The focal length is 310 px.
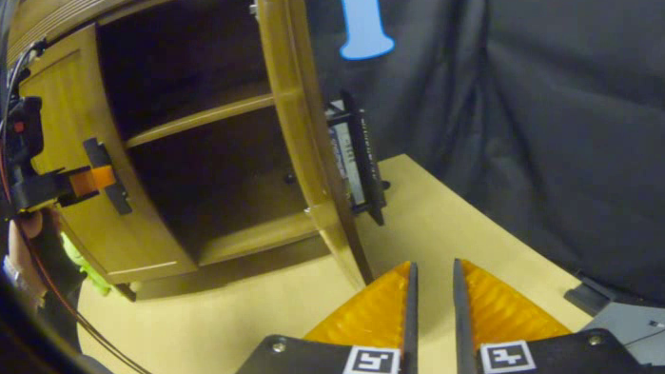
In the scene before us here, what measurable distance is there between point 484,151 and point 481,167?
7.1 centimetres

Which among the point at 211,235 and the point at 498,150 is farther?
the point at 498,150

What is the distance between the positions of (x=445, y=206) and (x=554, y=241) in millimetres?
607

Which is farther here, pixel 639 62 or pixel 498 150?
pixel 498 150

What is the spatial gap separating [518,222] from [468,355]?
118.6 centimetres

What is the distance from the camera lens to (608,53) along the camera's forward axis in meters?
0.423

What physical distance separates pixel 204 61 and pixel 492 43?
0.853 m

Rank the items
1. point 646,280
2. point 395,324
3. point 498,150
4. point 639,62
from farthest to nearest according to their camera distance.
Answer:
point 498,150
point 646,280
point 639,62
point 395,324

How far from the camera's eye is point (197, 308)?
56.4cm

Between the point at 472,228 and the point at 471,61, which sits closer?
the point at 472,228

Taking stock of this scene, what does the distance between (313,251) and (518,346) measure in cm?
61.5

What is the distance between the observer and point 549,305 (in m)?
0.354

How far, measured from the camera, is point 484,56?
0.820 m

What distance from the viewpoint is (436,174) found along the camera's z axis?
1.032 meters

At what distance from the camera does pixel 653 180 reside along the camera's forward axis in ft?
1.430

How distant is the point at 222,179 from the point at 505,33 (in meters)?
0.972

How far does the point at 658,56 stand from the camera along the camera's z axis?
300 mm

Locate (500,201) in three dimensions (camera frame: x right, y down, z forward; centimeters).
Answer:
(65.4, 8.3, 107.5)

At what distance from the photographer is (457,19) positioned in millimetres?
747

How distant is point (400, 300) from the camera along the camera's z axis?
0.111m

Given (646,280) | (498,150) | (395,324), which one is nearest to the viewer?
(395,324)

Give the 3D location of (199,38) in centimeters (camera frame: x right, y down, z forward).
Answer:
(-34.5, -36.0, 59.8)

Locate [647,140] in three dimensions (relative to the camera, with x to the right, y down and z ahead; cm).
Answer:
(71.4, -8.9, 41.7)
